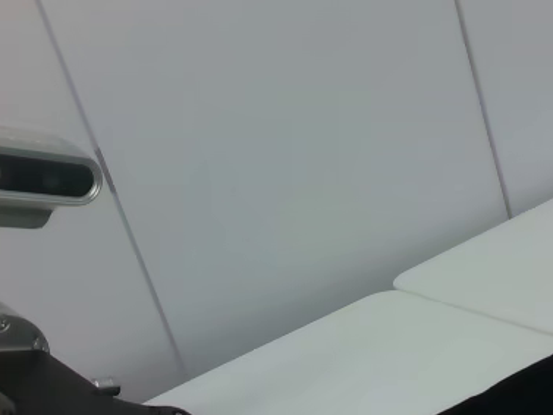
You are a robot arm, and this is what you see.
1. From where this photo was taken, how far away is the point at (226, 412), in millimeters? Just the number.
729
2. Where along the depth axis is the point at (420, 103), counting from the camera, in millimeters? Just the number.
937
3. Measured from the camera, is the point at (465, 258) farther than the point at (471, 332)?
yes
